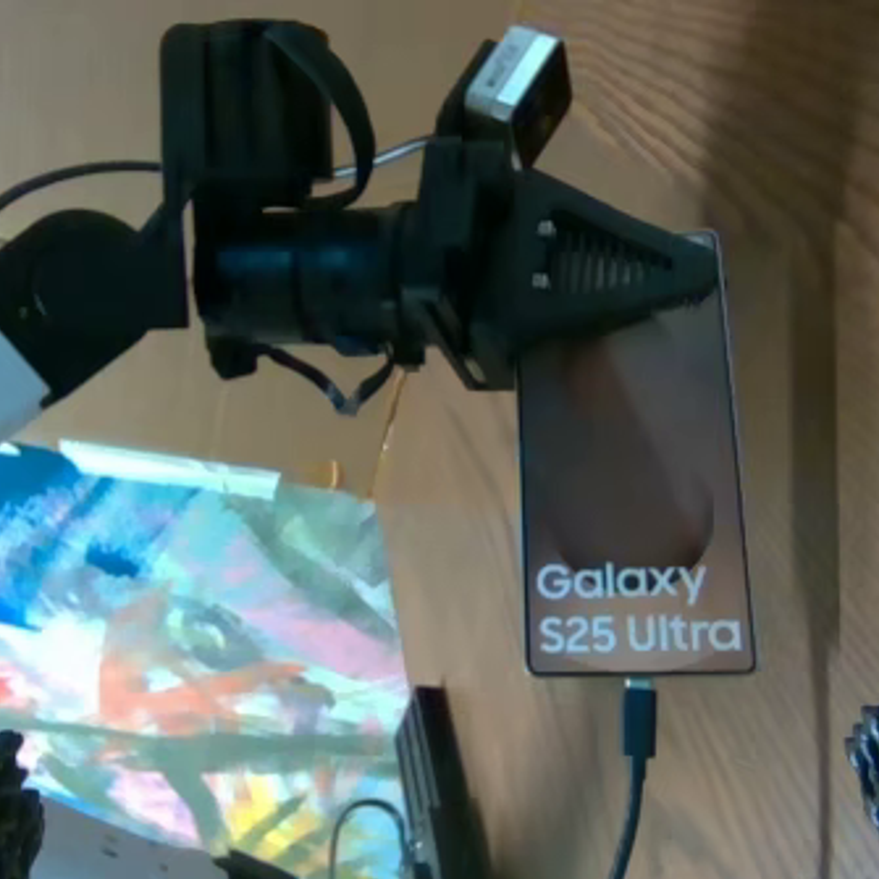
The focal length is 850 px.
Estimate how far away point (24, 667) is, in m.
1.07
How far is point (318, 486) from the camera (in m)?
0.97
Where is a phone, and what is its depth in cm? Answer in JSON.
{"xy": [638, 591], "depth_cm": 28.2}
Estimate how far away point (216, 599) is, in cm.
104.8
